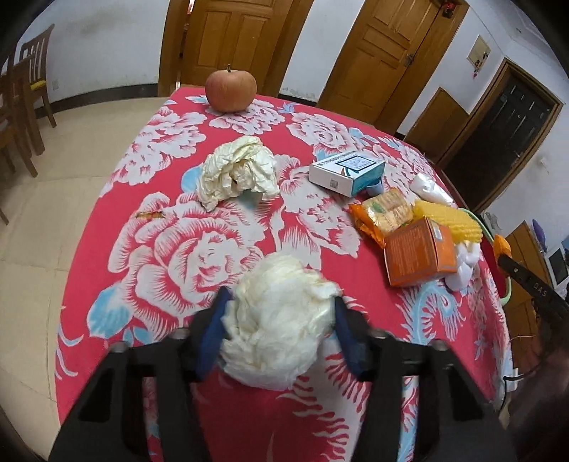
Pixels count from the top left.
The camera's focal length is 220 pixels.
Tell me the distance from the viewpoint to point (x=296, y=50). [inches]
46.9 inches
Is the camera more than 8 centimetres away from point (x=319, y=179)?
yes
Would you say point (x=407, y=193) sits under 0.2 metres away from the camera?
no
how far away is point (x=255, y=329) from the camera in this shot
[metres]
0.096 metres
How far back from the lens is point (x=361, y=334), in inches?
3.1 inches
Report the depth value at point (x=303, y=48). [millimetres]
1177 millimetres
